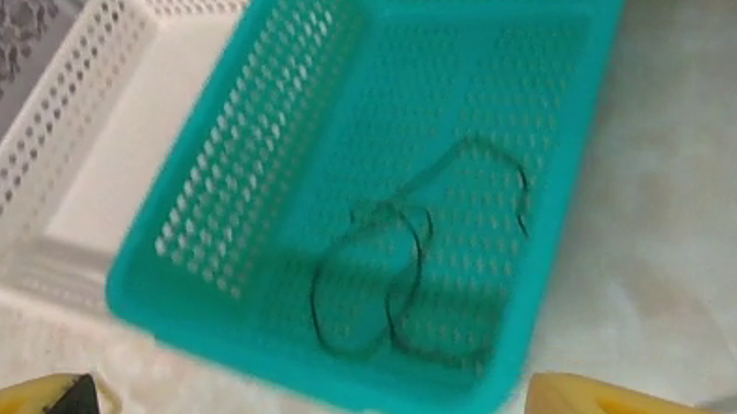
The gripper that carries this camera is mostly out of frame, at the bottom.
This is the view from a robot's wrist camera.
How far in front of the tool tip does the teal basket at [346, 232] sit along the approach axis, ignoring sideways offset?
around 36.2 cm
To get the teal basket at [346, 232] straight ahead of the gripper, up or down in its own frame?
down
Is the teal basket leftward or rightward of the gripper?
right
